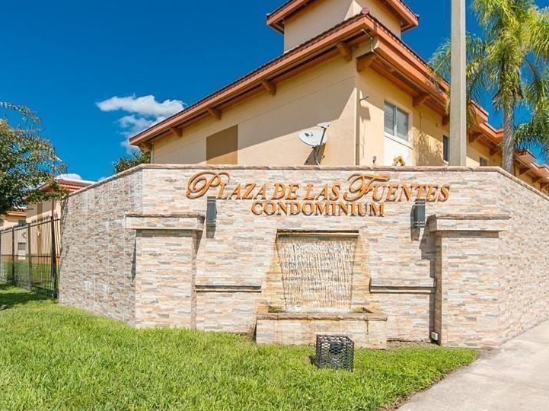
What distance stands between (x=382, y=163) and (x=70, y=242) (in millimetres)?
9549

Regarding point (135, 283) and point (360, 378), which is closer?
point (360, 378)

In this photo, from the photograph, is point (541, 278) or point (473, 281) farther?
point (541, 278)

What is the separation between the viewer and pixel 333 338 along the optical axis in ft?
19.2

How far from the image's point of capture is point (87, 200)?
11.4 meters

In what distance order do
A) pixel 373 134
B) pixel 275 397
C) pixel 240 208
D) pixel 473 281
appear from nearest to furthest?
1. pixel 275 397
2. pixel 473 281
3. pixel 240 208
4. pixel 373 134

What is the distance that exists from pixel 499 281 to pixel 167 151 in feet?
48.4

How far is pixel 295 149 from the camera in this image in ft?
37.8

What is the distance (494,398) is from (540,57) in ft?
35.4

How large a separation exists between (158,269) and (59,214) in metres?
9.82

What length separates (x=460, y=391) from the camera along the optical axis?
194 inches

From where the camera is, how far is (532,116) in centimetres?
1416

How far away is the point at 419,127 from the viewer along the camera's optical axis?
12.3 meters

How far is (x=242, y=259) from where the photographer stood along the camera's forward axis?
8.12 metres

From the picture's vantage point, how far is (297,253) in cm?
803

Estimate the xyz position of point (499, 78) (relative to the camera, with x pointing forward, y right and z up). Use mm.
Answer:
(11091, 6944, 3934)

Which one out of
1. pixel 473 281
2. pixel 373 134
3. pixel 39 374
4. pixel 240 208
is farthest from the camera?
pixel 373 134

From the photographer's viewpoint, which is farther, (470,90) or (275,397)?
(470,90)

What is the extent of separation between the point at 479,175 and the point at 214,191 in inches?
217

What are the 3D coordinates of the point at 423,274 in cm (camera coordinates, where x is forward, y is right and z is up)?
(748, 302, -139)

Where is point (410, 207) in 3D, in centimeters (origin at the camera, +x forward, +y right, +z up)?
(768, 283, -4)

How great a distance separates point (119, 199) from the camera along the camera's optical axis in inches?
378

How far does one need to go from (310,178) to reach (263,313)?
2853 mm
